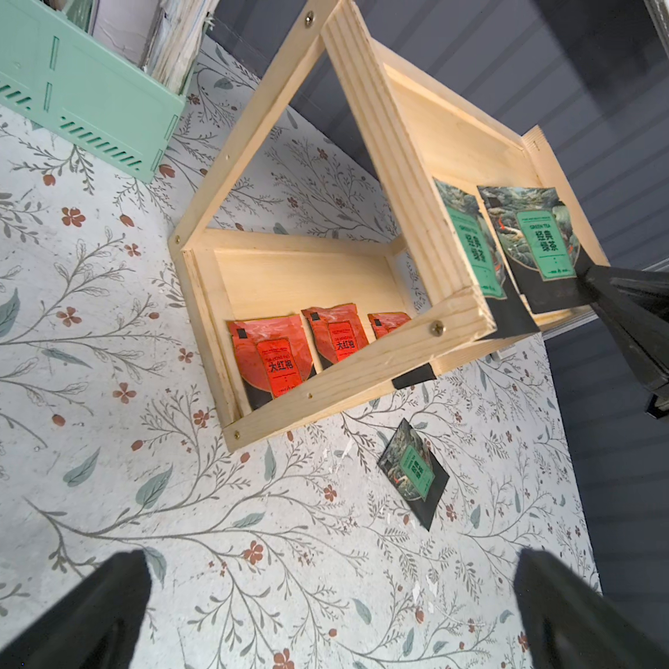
Tell me the horizontal and vertical moves to align the end effector with the green label at pixel (538,224). Give it in mm. No need to be exact. Write numbers in words. One hundred fifty-eight millimetres right and thirty-four millimetres up.
The mint-green file organizer at pixel (7,47), left of the hand or right of it? Left.
How far must you still advance to be level with the mint-green file organizer at pixel (7,47)? Give it in mm. No need to be exact. Write numbers in words. Two hundred sixty millimetres.
By how much should the gripper move forward to bring its tips level with the green label at pixel (538,224)? Give it in mm. No need to be exact. Write numbers in words. Two hundred thirty-six millimetres.
To center the gripper's aim on the mint-green file organizer at pixel (7,47), which vertical direction in the camera picture? Up.
